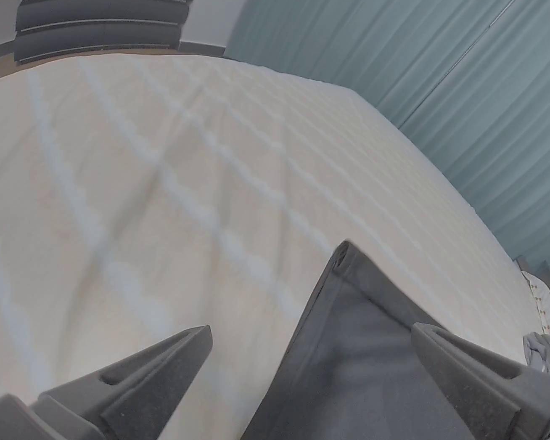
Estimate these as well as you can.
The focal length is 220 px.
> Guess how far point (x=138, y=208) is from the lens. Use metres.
0.152m.
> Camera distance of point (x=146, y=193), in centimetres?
16.2cm.
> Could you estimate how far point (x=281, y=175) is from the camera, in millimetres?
249mm.
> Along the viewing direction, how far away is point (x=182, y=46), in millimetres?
1493mm.
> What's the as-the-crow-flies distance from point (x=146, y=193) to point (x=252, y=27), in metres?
2.063m.
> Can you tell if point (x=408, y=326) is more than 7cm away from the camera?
Yes.
